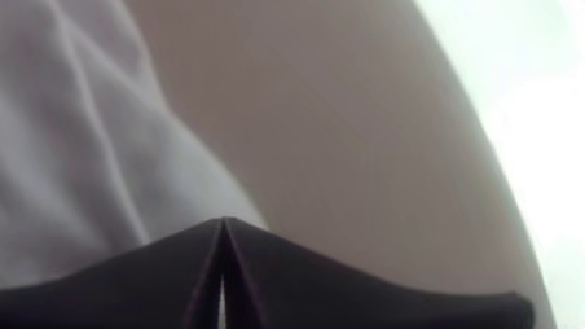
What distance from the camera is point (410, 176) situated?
0.282 meters

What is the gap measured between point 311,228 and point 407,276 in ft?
0.255

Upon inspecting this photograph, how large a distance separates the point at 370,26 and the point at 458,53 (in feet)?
0.432

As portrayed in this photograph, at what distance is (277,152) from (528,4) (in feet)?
1.274

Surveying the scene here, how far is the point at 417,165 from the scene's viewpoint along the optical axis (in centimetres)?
29.0

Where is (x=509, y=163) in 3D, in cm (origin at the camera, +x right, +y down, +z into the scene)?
(20.9, 0.4, 39.2)

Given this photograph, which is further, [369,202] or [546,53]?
[546,53]

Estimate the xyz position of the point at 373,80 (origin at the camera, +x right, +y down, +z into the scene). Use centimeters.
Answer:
(5.4, -5.4, 28.6)

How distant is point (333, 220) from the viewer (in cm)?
22.9

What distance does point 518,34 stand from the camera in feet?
1.476

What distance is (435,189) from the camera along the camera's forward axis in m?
0.295

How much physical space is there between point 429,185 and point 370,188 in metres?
0.061

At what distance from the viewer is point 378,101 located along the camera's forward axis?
0.929 ft

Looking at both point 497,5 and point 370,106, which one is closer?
point 370,106

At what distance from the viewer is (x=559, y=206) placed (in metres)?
0.479

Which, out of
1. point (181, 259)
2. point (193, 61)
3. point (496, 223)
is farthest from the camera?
point (496, 223)

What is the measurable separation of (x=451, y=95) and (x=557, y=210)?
0.857ft

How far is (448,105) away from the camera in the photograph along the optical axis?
13.48 inches

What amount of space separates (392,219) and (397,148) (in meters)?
0.049

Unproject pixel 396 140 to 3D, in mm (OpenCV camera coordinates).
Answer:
(68, -14, 283)

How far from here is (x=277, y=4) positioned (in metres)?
0.252

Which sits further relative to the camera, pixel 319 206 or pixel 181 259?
pixel 319 206

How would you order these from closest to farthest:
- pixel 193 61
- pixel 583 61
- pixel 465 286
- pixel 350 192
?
pixel 193 61
pixel 350 192
pixel 465 286
pixel 583 61
